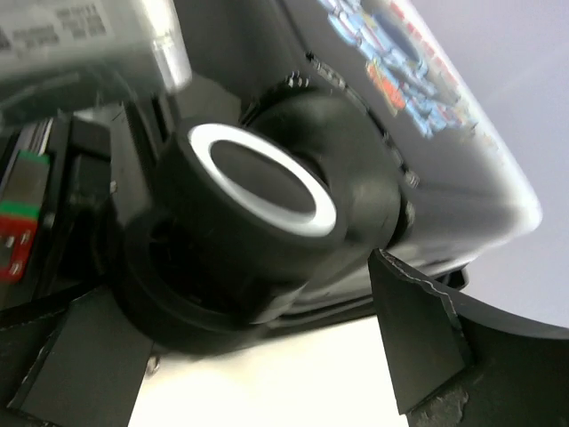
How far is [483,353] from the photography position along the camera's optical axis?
2.62 inches

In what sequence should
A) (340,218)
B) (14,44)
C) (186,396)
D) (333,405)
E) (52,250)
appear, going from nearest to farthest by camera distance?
(14,44), (52,250), (340,218), (186,396), (333,405)

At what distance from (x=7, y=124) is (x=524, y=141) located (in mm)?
577

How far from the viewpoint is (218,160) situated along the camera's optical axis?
0.090 meters

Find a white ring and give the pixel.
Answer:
[259, 182]

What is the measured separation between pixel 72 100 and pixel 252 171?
0.045m

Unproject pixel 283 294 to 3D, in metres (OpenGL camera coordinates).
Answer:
(0.000, -0.020, -0.094)

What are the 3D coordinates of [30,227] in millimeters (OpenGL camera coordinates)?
(-57, -2, -78)

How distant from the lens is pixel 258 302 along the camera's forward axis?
0.312ft

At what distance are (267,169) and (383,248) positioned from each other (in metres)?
0.094

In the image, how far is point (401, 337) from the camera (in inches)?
4.42

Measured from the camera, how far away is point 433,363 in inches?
3.50

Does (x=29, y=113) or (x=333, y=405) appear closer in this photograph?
(x=29, y=113)

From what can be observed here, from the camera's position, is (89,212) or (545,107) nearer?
(89,212)

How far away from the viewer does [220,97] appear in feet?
0.623

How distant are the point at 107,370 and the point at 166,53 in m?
0.085

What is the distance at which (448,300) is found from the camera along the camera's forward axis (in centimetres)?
9.1

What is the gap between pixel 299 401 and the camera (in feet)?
1.123
